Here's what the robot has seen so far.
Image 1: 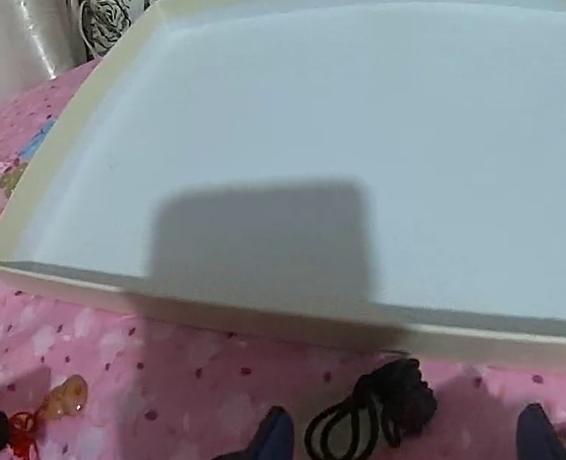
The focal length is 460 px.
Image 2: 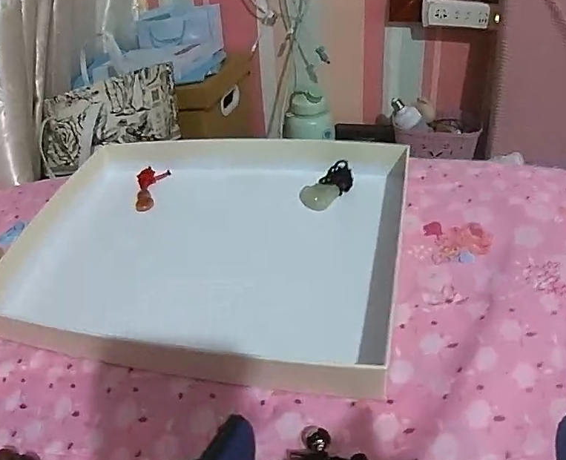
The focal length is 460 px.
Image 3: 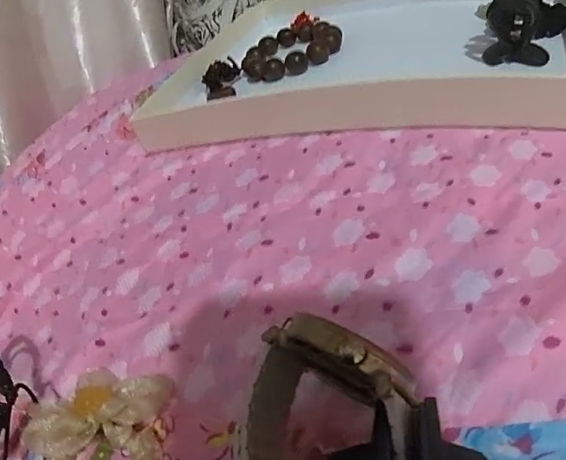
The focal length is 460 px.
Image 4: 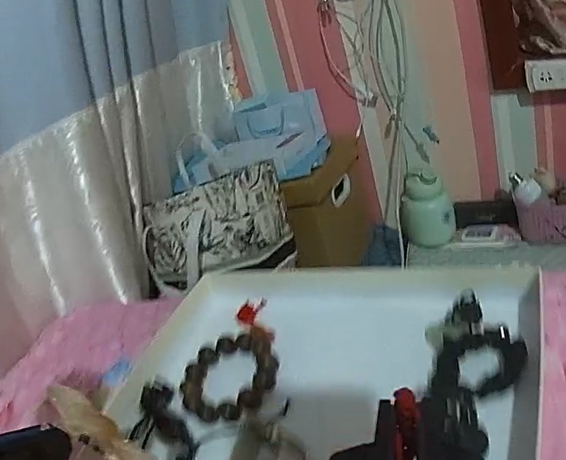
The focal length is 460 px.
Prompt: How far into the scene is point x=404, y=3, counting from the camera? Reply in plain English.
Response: Looks like 0.837 meters.

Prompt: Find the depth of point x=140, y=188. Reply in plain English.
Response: It's roughly 0.747 meters from the lens.

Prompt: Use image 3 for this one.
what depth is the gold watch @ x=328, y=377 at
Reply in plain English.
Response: About 0.128 meters from the camera.

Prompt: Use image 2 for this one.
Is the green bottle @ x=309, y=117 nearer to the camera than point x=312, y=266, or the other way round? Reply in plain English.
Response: Point x=312, y=266, I think.

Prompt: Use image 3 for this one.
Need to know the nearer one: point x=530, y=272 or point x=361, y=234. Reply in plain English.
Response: Point x=530, y=272, I think.

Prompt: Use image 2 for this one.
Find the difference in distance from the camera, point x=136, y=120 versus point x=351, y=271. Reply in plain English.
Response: Roughly 0.392 meters.

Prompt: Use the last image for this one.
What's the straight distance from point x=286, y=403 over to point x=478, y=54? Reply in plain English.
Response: roughly 0.803 meters

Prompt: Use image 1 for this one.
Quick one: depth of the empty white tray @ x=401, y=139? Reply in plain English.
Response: The depth is 0.206 meters.

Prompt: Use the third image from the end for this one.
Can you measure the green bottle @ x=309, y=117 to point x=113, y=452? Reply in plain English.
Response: 0.878 meters or so.

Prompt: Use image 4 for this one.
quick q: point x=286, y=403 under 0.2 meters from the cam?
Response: No.

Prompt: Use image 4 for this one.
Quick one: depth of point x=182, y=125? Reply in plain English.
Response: The depth is 0.990 meters.

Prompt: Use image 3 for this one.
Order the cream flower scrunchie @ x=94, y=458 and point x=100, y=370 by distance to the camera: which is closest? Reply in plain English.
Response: It looks like the cream flower scrunchie @ x=94, y=458 is nearer.

